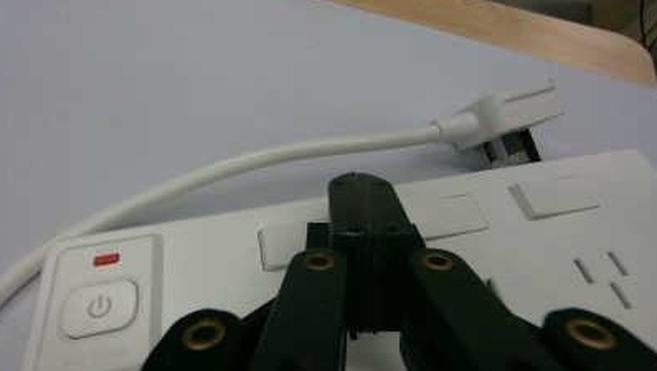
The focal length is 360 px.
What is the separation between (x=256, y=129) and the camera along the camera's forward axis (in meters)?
0.171

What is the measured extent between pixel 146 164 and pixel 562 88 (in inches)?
8.72

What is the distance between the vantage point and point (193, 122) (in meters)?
0.170

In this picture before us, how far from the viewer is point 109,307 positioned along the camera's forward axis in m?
0.094

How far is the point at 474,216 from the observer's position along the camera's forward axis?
119mm

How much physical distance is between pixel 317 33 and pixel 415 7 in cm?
10.8

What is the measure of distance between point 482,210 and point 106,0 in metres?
0.250

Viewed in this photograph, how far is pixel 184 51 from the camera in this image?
7.84 inches

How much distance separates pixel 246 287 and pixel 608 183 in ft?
0.435

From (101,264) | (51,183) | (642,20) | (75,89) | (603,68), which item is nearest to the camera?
(101,264)

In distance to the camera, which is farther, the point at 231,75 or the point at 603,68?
the point at 603,68

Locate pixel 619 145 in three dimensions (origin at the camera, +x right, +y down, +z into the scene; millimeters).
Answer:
(146, -20, 179)

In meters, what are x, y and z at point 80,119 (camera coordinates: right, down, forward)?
(-0.117, -0.031, 0.167)

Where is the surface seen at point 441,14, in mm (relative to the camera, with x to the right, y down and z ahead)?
(87, -133, 275)

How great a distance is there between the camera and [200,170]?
0.426ft

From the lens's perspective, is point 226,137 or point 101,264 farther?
point 226,137

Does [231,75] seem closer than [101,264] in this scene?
No

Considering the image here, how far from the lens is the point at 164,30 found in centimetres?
20.9

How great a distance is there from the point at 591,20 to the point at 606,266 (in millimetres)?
1701

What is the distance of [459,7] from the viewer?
283mm

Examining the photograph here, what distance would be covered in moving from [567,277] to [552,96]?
74mm

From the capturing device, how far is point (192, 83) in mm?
186

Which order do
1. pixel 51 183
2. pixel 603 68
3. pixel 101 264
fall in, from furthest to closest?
pixel 603 68 > pixel 51 183 > pixel 101 264
